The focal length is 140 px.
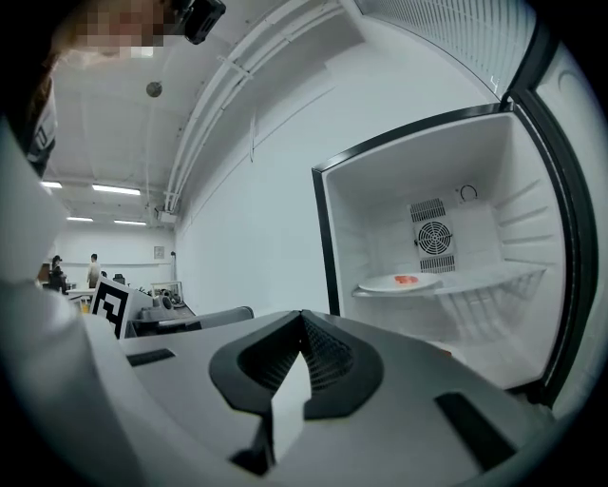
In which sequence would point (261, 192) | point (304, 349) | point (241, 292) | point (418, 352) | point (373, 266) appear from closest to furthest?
point (418, 352) → point (304, 349) → point (373, 266) → point (261, 192) → point (241, 292)

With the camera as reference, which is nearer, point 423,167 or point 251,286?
point 423,167

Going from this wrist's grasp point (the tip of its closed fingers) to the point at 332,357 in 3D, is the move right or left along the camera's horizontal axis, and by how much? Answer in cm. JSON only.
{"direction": "right", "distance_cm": 2.4}

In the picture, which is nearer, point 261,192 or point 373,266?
point 373,266

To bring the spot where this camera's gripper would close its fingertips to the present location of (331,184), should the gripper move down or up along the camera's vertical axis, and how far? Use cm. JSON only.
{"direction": "up", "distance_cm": 16.5}

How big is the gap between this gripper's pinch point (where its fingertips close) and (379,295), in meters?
0.186

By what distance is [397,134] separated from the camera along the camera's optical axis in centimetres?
17.0

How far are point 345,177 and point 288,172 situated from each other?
730 mm

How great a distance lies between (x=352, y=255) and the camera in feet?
0.931

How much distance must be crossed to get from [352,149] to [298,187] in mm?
636

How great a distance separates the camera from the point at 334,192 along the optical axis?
268 mm

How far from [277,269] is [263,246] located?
0.214 m

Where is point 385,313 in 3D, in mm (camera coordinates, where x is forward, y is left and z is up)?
(352, -230, -204)

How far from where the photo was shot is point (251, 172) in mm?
1184

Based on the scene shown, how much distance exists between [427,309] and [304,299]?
0.605m

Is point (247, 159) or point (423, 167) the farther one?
point (247, 159)

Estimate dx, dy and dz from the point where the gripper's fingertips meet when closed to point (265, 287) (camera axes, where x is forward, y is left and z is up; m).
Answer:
(0.881, 0.272, -0.279)

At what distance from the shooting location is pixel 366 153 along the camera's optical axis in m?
0.207

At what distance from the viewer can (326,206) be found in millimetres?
255

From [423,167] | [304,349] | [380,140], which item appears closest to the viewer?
[304,349]

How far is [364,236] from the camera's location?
1.198 feet

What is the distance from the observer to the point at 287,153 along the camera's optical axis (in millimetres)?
902

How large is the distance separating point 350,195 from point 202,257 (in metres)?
2.404

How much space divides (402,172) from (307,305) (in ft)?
2.439

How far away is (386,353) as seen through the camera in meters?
0.051

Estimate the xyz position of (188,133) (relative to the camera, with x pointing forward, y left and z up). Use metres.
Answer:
(1.278, 1.493, 1.397)

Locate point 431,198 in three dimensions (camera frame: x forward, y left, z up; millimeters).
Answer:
(290, -329, 112)
